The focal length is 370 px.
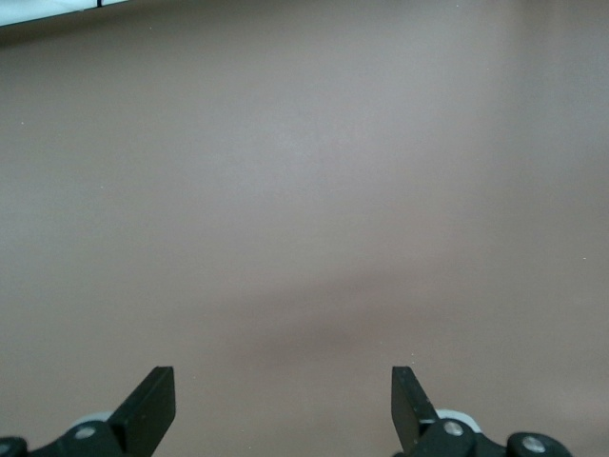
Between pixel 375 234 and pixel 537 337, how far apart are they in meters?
0.340

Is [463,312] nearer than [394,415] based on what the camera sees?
No

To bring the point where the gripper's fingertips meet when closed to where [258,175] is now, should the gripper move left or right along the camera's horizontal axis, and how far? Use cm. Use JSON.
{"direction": "left", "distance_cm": 7.3}

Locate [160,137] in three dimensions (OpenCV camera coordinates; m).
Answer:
(-0.249, -0.161, 0.621)

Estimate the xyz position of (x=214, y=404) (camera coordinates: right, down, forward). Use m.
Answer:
(-0.168, 0.311, 0.664)

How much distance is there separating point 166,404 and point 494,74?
67.1 cm

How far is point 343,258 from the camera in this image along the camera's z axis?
63.5 centimetres

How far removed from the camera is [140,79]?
612 millimetres

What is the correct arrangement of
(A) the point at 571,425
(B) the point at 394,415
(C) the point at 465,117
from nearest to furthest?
(B) the point at 394,415, (C) the point at 465,117, (A) the point at 571,425

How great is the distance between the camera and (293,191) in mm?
626

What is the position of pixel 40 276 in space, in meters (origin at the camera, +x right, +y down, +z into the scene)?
(-0.473, 0.078, 0.647)

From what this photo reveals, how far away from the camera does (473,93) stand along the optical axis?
60.6 centimetres

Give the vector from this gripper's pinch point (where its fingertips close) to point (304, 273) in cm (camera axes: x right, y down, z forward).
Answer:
(0.6, 0.9, 47.5)

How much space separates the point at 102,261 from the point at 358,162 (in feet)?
1.564

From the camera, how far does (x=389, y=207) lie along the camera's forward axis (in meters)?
0.626

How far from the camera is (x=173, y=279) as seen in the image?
644mm

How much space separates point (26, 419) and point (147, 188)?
1.582 ft

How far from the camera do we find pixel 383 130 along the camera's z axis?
2.015 feet

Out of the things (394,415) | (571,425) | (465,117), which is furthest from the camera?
(571,425)

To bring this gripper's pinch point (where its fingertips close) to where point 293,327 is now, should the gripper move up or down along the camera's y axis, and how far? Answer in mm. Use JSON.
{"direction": "down", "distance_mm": 104}

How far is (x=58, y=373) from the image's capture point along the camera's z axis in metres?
0.663

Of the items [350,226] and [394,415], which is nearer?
[394,415]

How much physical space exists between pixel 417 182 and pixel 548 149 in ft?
0.742

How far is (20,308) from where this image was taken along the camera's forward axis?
2.140 feet

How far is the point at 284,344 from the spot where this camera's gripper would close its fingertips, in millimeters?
507

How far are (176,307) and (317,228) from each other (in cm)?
28.5
